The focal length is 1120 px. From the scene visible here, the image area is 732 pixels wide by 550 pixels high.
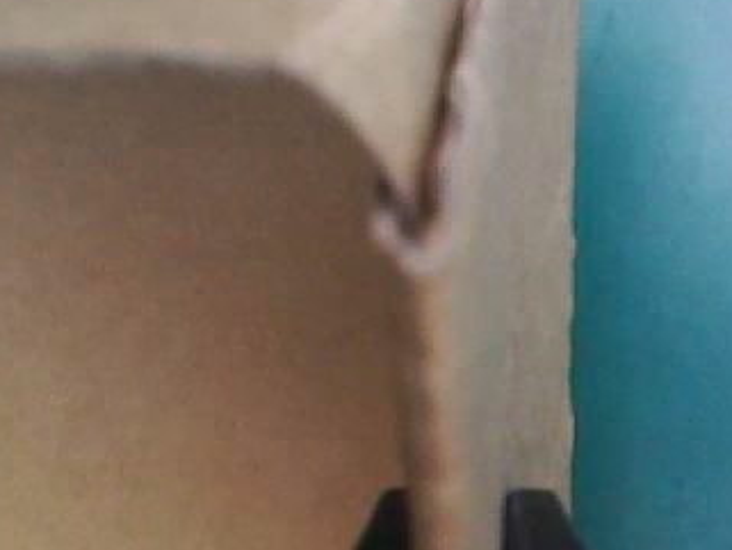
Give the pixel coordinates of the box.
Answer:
(64, 357)

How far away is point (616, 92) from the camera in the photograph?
0.21 meters

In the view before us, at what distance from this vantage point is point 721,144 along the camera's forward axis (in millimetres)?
208

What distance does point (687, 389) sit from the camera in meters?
0.21

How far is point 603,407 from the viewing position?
217 mm

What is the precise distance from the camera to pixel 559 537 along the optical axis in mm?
104

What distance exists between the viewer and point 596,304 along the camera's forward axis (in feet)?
0.71
